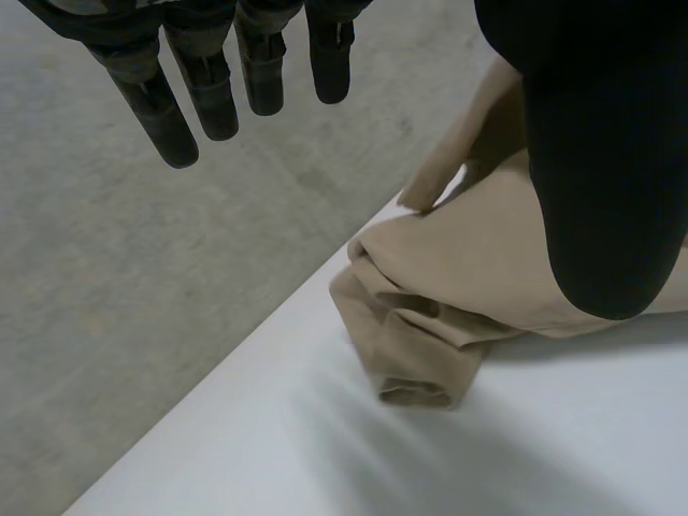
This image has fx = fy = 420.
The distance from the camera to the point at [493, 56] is 752 mm.
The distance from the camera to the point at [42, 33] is 481 mm.
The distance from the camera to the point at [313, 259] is 633 mm.
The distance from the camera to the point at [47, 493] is 511 mm.
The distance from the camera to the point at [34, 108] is 481 mm.
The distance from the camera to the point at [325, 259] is 641 mm.
